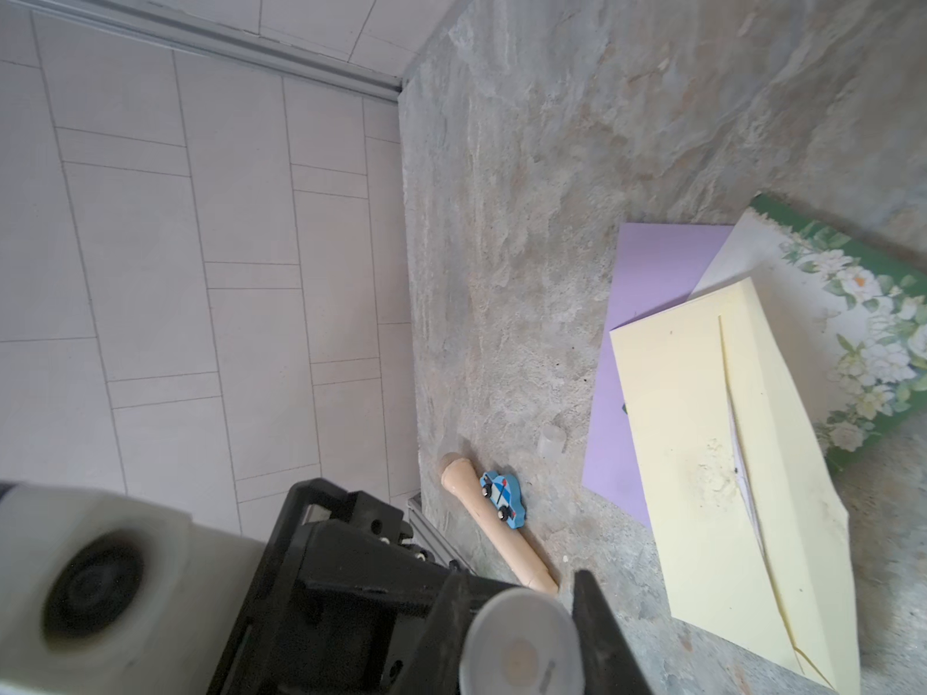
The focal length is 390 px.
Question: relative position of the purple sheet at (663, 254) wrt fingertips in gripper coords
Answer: 11.2 cm to the right, 3.4 cm up and 22.1 cm forward

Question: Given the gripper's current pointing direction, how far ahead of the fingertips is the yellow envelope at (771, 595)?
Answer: around 9.1 cm

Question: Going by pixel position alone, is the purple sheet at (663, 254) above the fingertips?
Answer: yes

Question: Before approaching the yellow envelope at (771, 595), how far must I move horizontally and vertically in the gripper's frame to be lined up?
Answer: 16.0 cm to the right and 13.0 cm down

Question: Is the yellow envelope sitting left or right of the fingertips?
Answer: right

